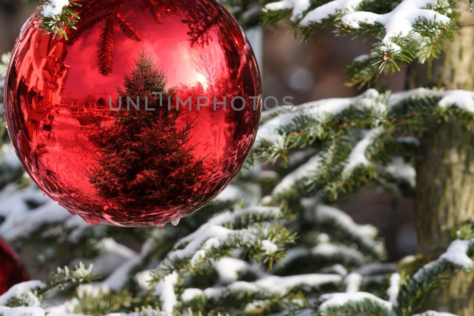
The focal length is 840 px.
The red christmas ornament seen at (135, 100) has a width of 141 mm.
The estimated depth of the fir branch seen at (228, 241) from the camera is 583 mm.
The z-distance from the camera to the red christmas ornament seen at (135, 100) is 450 mm.
